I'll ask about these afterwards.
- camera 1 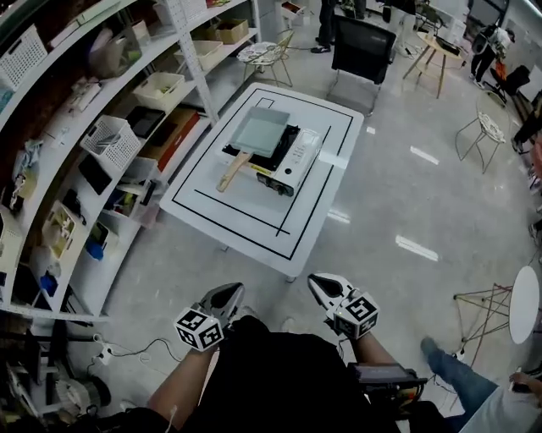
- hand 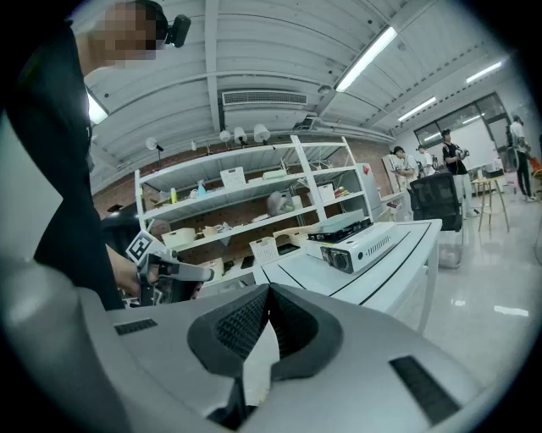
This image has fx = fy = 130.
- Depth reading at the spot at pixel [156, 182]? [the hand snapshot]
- 1.2m
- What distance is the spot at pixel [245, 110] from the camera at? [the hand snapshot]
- 1.5m
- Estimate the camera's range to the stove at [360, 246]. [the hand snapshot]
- 0.3m
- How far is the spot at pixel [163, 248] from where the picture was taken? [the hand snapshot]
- 0.2m
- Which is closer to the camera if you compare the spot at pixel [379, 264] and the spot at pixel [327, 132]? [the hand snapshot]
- the spot at pixel [379, 264]
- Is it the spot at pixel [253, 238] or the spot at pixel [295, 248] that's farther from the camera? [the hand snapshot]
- the spot at pixel [253, 238]
